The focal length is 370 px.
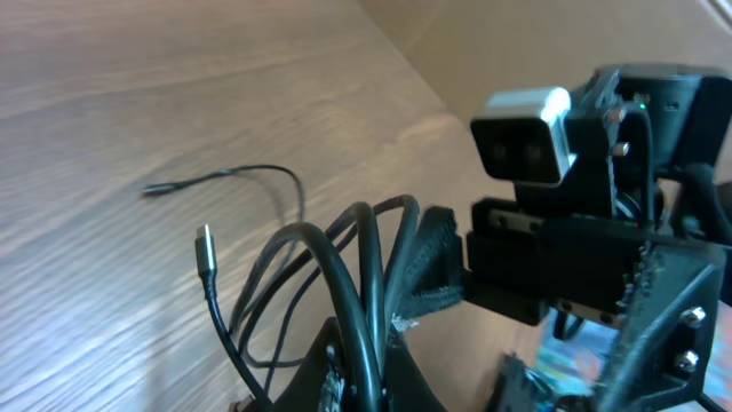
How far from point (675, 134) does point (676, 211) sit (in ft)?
0.149

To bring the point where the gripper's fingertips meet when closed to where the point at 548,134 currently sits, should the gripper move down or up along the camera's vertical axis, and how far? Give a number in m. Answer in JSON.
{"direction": "up", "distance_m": 0.066}

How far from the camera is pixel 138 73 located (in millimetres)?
441

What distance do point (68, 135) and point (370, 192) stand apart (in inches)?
14.40

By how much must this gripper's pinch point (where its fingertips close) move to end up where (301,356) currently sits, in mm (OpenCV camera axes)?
(-68, 123, 293)

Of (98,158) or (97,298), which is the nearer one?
(97,298)

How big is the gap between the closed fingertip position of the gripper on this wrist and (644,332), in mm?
105

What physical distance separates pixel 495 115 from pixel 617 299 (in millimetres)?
109

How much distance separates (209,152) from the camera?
1.454ft

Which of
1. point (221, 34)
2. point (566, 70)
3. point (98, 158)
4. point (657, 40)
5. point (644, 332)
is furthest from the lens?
point (566, 70)

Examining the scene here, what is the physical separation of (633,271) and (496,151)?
8.3 cm

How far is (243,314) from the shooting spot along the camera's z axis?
0.366 m

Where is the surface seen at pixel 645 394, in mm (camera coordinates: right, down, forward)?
(105, 71, 138)

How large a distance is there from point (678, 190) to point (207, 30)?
58.5cm

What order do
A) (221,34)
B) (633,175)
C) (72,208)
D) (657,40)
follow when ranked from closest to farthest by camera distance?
(633,175), (72,208), (221,34), (657,40)

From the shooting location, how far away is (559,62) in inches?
27.52

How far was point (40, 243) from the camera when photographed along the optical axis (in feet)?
1.015

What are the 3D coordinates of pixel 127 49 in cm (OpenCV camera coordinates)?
(-29.3, -19.1, 44.9)

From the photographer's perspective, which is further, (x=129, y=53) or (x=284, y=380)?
(x=129, y=53)

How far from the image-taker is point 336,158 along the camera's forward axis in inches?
22.24

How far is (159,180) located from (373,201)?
28.7 centimetres

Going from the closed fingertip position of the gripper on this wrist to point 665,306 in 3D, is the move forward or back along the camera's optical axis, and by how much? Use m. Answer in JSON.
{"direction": "forward", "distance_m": 0.038}

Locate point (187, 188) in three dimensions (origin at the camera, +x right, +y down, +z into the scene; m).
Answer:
(-0.197, -0.020, 0.405)

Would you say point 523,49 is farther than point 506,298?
Yes

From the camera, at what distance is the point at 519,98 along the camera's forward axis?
17.9cm

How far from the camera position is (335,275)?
85 mm

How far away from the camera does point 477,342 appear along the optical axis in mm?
542
